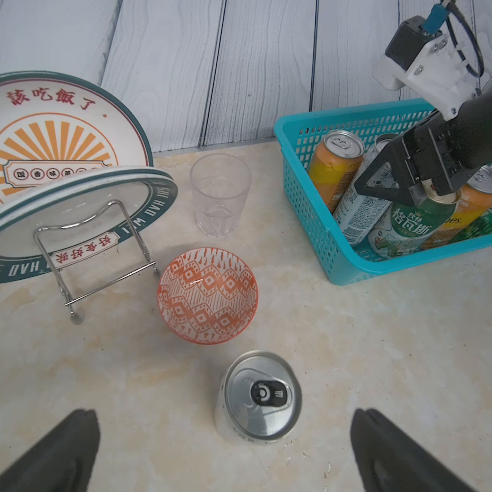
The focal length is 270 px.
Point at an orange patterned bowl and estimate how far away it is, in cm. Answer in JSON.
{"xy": [208, 296], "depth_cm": 35.8}
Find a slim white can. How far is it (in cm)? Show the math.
Position in the image: (258, 396)
Opposite edges: (218, 391), (301, 406)
Size in pixels = √((301 − 218)² + (406 − 391)²) = 84 px
True size ≈ 5.5 cm
Depth = focal length × true size ÷ size in pixels = 270 × 5.5 ÷ 84 = 17.7 cm
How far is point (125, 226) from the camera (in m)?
0.346
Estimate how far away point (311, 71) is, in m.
0.480
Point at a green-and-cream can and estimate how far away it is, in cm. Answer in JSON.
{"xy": [409, 230], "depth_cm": 35.4}
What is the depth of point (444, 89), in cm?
24.4
